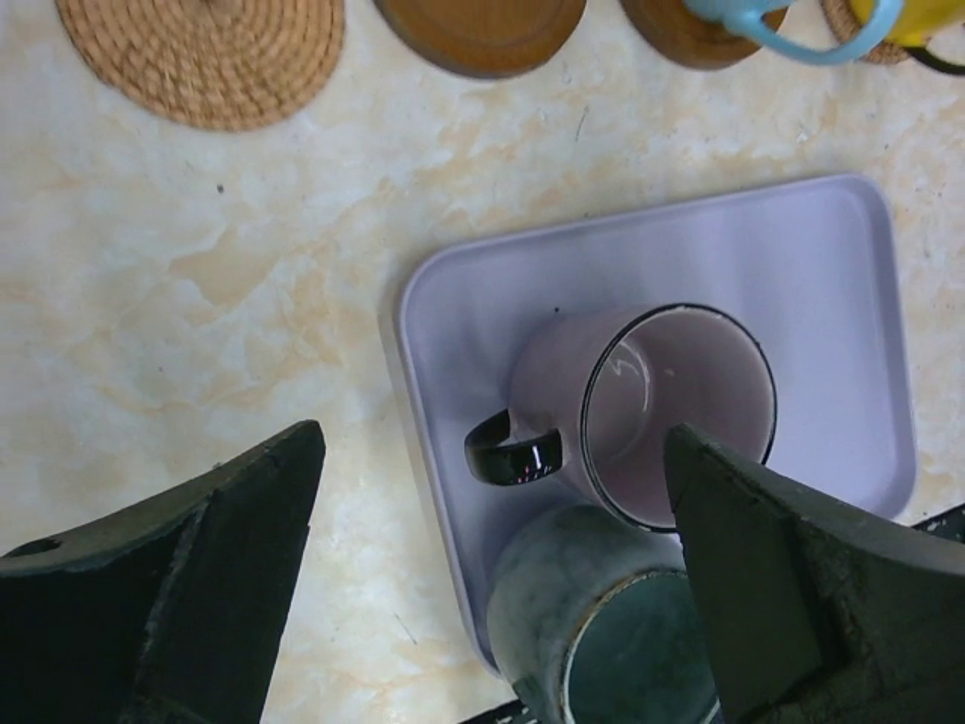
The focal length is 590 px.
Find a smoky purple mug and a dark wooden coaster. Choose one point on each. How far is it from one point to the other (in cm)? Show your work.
Smoky purple mug: pixel (581, 395), depth: about 20.8 cm
Dark wooden coaster: pixel (480, 38), depth: about 26.7 cm
Difference across the image: about 16.4 cm
Depth difference = 26.7 - 20.8 = 5.9 cm
Distance = sqrt(difference across the image^2 + depth difference^2) = sqrt(16.4^2 + 5.9^2) = 17.4 cm
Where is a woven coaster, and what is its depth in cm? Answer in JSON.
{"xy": [213, 64], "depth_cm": 23.6}
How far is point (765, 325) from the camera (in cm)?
34.0
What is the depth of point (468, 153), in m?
0.278
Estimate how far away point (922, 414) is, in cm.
39.1
